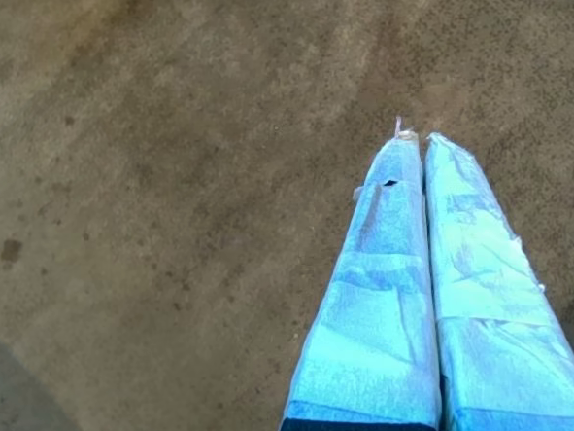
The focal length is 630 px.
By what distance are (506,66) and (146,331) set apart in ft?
1.41

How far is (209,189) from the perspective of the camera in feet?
2.01

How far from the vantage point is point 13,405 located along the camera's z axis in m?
0.65

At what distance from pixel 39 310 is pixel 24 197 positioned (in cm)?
11.1

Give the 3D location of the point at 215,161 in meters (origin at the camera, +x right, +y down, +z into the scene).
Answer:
(-0.066, -0.053, 0.609)

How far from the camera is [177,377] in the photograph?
630 mm

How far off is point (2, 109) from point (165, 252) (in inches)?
8.21

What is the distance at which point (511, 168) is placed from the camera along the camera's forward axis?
0.57m

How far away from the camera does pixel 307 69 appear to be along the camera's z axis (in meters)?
0.59

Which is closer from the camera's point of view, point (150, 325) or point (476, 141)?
point (476, 141)

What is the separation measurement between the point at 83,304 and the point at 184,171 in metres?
0.16

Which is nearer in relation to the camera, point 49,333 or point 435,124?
point 435,124

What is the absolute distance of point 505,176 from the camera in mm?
574

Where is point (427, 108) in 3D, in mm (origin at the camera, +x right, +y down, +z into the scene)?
(134, -102, 579)

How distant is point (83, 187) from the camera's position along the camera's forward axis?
62.7 cm

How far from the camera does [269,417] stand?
0.62m

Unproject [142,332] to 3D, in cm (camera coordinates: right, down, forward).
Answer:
(-13.7, 11.2, 63.1)

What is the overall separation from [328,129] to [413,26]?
0.414 feet

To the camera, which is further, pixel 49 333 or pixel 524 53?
pixel 49 333

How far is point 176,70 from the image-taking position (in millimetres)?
607

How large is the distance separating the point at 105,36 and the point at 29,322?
11.27 inches
